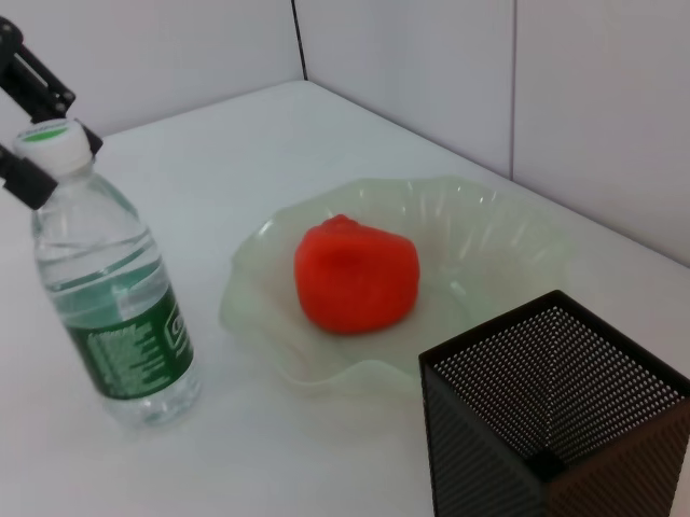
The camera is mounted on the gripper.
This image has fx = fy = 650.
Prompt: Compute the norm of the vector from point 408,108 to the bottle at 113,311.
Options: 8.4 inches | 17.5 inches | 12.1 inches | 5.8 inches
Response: 17.5 inches

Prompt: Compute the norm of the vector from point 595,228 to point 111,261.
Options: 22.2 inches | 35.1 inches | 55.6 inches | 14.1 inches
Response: 14.1 inches

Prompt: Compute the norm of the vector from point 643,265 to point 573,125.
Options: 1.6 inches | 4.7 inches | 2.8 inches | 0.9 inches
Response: 4.7 inches

